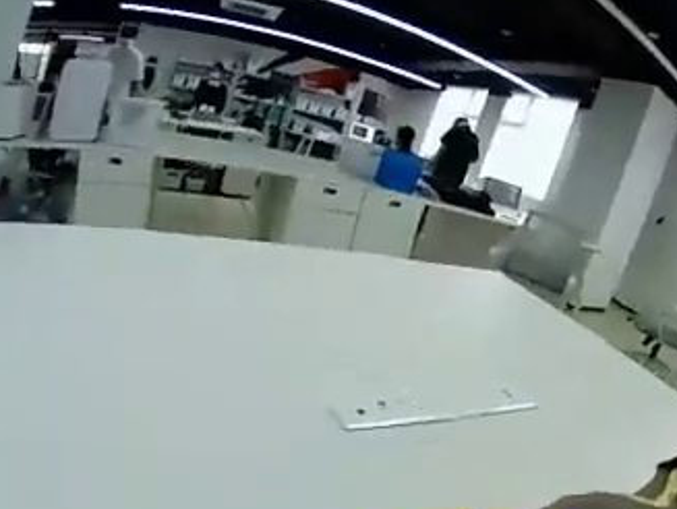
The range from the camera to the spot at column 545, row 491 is 355 millimeters.
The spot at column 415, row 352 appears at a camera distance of 607 millimeters.
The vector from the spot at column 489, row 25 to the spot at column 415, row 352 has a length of 4570 millimeters.
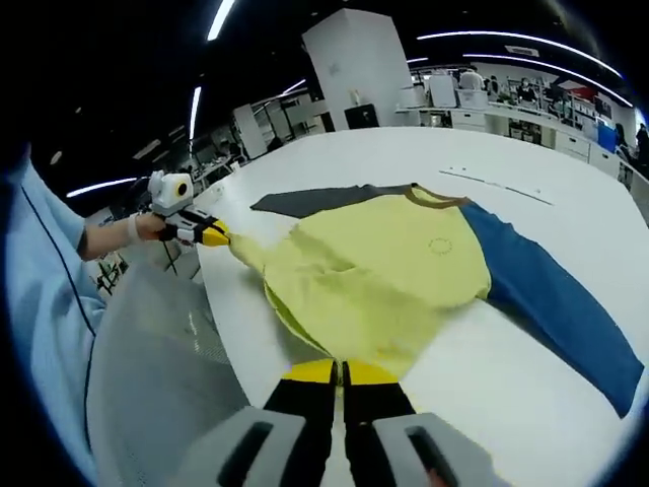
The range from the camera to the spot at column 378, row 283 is 227 millimeters.
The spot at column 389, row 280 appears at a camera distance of 238 millimeters.
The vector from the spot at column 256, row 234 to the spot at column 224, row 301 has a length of 189 millimeters.
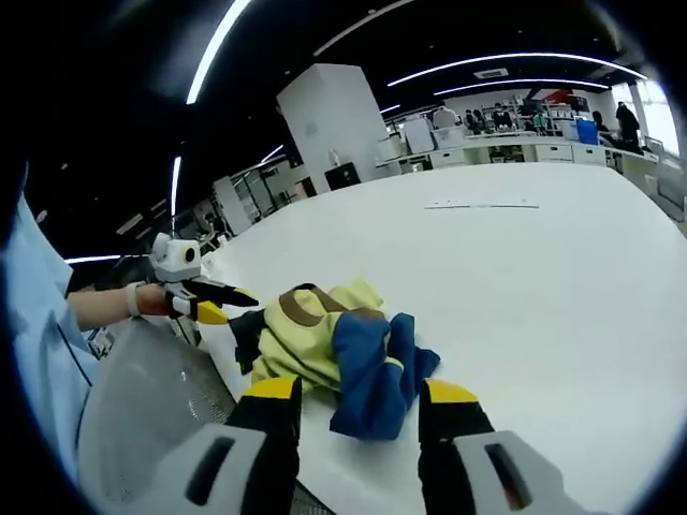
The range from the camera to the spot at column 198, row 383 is 230 millimeters.
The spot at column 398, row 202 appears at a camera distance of 686 millimeters.
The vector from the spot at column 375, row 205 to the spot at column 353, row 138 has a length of 2314 millimeters.
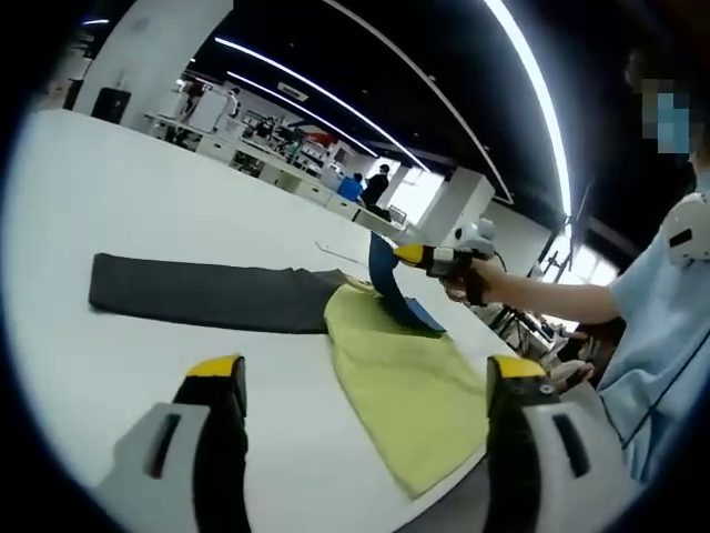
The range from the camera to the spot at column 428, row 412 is 249 millimeters.
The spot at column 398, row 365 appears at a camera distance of 312 millimeters.
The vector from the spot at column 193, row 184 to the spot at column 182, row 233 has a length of 286 millimeters.
